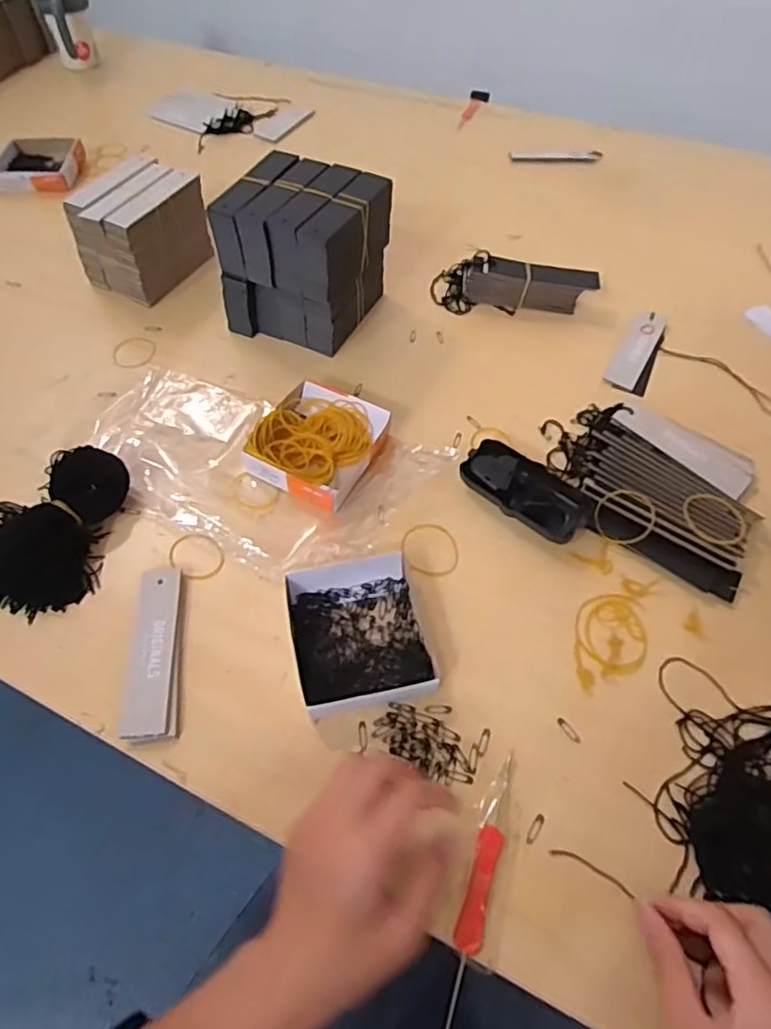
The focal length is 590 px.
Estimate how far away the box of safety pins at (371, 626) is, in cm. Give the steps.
Edges: (344, 561), (373, 703)
Real size ≈ 11.1 cm
Apparent size = √((373 − 344)² + (703 − 561)²) = 145 px
Depth = focal length × real size ÷ apparent size = 590 × 11.1 ÷ 145 = 45.2 cm
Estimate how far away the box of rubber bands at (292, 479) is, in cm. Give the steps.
Edges: (260, 419), (367, 471)
Real size ≈ 11.2 cm
Apparent size = √((367 − 260)² + (471 − 419)²) = 119 px
Depth = focal length × real size ÷ apparent size = 590 × 11.2 ÷ 119 = 55.5 cm
